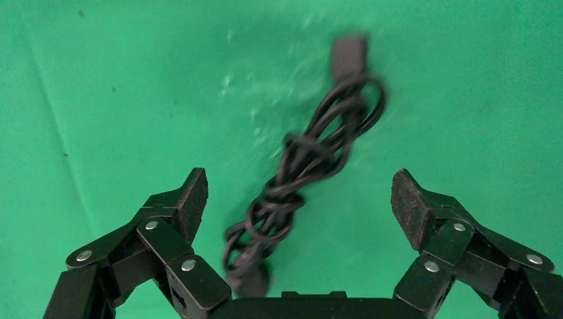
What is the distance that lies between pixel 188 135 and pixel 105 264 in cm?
15.1

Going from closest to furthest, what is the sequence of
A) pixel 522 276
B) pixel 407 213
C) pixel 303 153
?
pixel 522 276, pixel 407 213, pixel 303 153

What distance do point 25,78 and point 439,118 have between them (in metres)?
0.32

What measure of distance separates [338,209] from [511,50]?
0.518ft

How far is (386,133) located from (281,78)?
0.292 ft

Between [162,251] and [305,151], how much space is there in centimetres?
12.4

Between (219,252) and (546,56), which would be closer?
(546,56)

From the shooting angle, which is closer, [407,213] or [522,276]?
[522,276]

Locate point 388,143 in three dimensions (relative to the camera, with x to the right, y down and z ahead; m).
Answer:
(0.085, -0.012, 0.218)

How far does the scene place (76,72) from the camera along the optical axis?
0.731 ft

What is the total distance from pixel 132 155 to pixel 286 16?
169 mm

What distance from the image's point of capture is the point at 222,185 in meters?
0.25

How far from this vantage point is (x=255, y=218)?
219 mm

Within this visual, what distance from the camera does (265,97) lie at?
0.21 metres

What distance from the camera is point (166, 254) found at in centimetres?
9.1

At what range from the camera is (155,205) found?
0.12 metres

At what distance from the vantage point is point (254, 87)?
21.0cm

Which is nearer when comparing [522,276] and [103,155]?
[522,276]

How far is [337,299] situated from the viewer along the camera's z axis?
0.07 metres

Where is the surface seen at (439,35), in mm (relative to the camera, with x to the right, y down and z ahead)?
(103, -79, 184)

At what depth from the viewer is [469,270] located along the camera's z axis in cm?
10.4

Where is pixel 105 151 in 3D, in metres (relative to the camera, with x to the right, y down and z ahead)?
(-0.147, -0.007, 0.246)

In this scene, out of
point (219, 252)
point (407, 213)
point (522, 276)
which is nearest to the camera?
point (522, 276)
